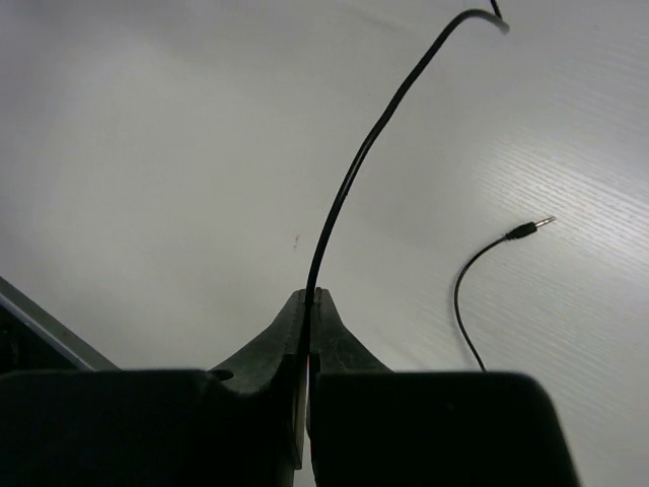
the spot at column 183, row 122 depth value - 14.2 inches.
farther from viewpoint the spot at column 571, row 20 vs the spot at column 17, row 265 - The spot at column 17, row 265.
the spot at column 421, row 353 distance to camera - 11.8 inches.
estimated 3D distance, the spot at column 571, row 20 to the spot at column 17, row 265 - 21.1 inches.
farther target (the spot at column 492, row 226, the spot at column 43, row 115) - The spot at column 43, row 115.
